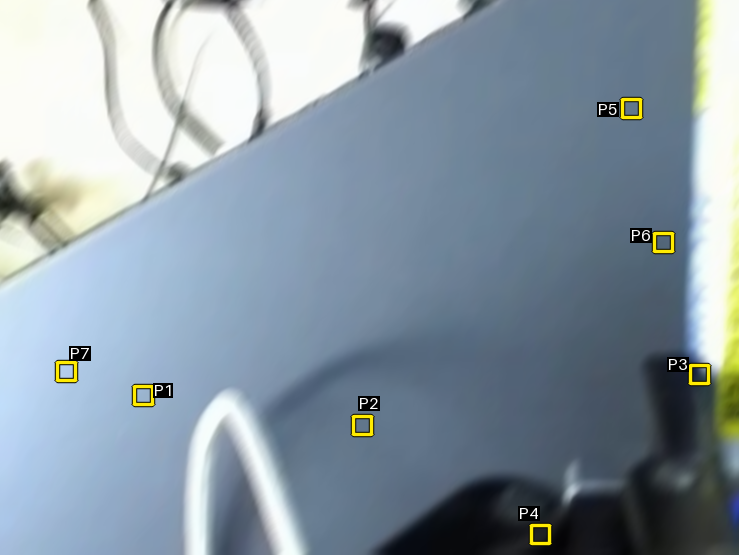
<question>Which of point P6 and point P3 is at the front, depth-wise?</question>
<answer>point P3</answer>
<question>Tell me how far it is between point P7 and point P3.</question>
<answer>22.3 cm</answer>
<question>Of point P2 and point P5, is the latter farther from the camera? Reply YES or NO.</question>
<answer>NO</answer>
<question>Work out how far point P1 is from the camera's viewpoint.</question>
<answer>32.7 cm</answer>
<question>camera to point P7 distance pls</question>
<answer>33.3 cm</answer>
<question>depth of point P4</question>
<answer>11.4 cm</answer>
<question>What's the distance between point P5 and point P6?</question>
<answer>3.4 cm</answer>
